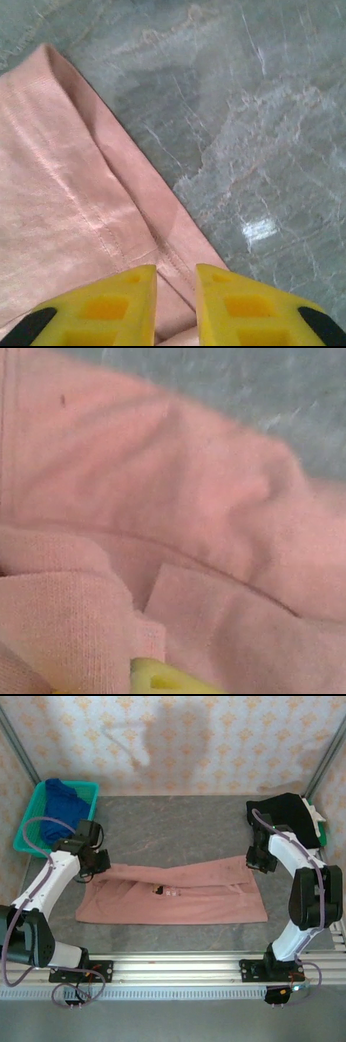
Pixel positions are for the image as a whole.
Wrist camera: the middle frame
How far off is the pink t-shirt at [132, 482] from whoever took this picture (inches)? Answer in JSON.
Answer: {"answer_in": 8.0}
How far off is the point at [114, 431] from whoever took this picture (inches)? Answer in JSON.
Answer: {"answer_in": 7.8}
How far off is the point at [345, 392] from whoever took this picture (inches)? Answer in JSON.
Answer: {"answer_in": 8.8}
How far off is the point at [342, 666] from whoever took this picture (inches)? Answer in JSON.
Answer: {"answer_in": 7.8}
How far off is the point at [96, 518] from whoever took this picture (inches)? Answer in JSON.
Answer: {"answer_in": 8.0}
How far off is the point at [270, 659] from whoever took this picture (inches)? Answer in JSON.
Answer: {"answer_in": 7.9}
